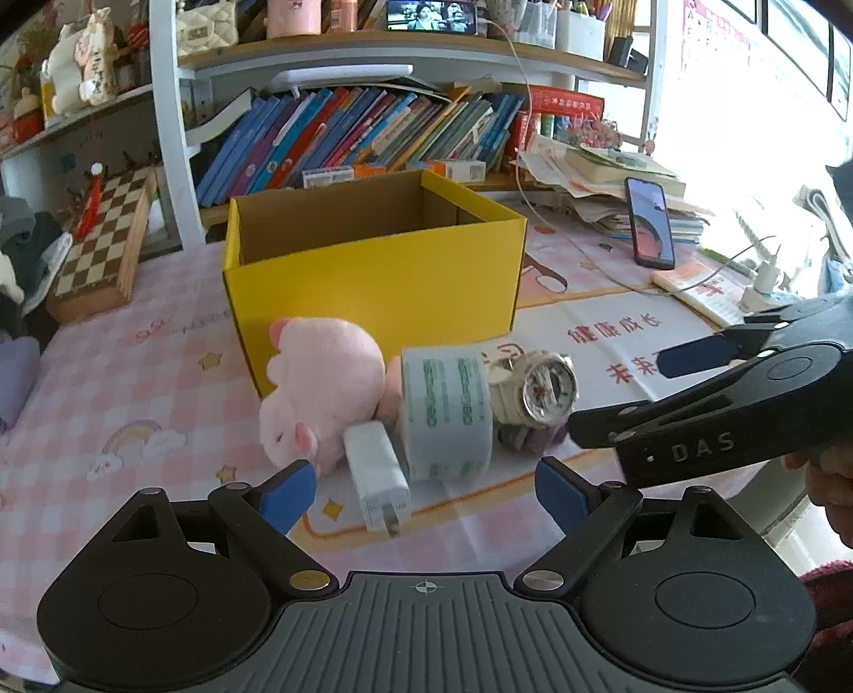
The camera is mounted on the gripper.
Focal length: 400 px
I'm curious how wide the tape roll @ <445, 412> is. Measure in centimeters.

5

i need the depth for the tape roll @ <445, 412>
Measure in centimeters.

21

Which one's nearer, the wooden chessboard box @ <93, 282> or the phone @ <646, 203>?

wooden chessboard box

